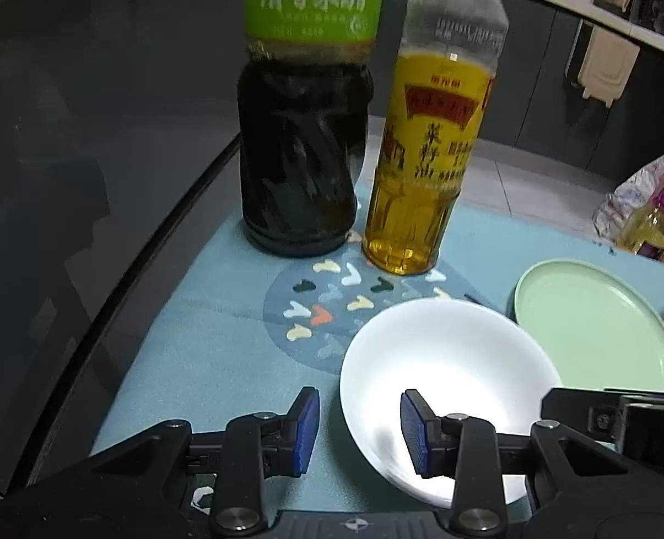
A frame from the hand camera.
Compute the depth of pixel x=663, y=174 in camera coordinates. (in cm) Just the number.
100.3
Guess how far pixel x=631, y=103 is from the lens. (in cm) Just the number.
120.3
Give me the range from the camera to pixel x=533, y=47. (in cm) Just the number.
121.0
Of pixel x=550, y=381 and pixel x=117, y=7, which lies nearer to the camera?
pixel x=550, y=381
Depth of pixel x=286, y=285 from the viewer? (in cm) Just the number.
26.2
